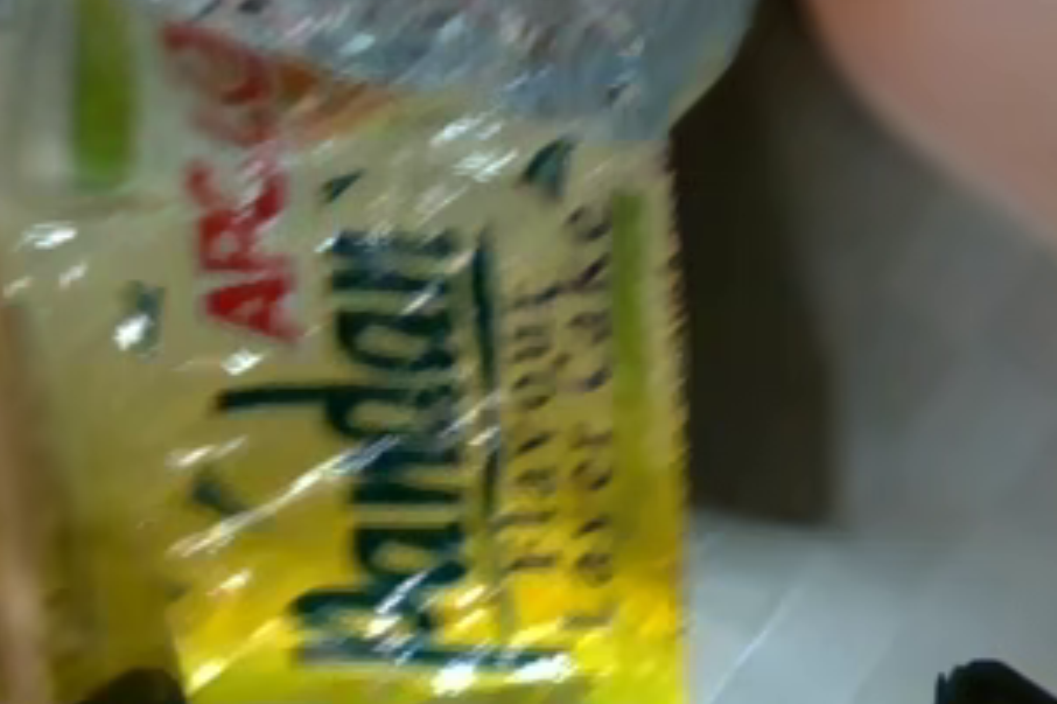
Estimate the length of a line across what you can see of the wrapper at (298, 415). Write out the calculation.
Actual size ≈ 5.2 cm
Edges: (46, 435), (678, 385)
Apparent size = √((678 - 46)² + (435 - 385)²) = 634 px
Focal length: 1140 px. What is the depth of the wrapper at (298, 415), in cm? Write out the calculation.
Depth = focal length · actual size / apparent size = 1140 · 5.2 / 634 = 9.4 cm
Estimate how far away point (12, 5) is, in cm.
8.0
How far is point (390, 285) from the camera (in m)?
0.09
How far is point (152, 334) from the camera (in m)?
0.09
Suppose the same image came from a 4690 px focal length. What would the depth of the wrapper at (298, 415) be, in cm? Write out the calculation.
Depth = focal length · actual size / apparent size = 4690 · 5.2 / 634 = 38.5 cm
